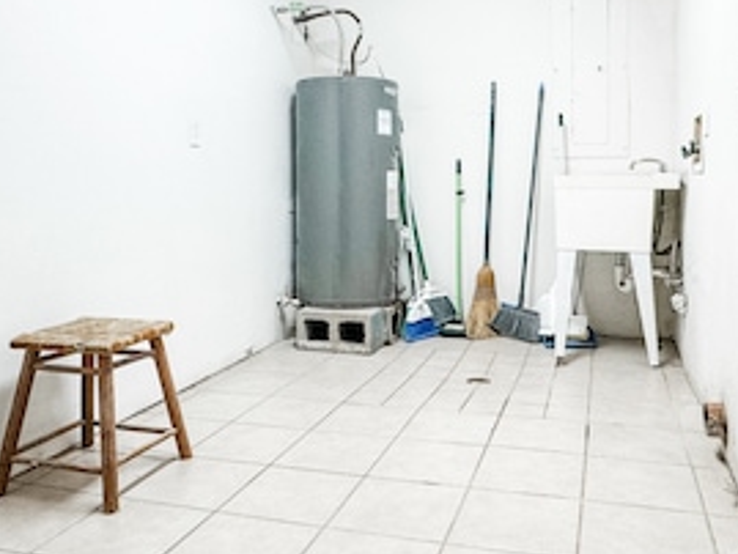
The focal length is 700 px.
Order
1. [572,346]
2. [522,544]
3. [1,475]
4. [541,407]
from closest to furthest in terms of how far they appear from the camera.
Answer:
1. [522,544]
2. [1,475]
3. [541,407]
4. [572,346]

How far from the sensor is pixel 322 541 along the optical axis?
177 centimetres

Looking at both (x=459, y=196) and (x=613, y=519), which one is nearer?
(x=613, y=519)

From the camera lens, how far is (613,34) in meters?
3.73

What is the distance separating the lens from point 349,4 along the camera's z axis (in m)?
4.13

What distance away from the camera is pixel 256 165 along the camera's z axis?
3.54 metres

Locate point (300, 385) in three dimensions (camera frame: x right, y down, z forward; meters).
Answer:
(-0.28, 0.44, 3.08)

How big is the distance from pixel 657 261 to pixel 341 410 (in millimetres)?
2024

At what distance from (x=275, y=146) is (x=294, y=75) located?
501 millimetres

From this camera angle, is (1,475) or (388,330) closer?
(1,475)

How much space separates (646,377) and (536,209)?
1234mm

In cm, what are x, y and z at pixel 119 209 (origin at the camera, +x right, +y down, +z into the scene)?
(-90, -26, 260)

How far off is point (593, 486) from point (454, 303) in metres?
2.19

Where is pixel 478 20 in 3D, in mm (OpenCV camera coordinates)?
(653, -1515, 3923)

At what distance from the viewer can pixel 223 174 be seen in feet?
10.7

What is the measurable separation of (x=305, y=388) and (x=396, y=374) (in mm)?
450

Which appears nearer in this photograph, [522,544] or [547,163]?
[522,544]

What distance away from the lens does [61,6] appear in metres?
2.25

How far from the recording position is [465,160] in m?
4.07

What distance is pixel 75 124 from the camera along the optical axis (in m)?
2.36

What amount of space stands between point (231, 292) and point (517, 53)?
2087 mm

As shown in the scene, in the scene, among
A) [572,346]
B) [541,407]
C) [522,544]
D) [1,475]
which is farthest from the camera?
[572,346]

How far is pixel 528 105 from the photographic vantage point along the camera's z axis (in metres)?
3.92
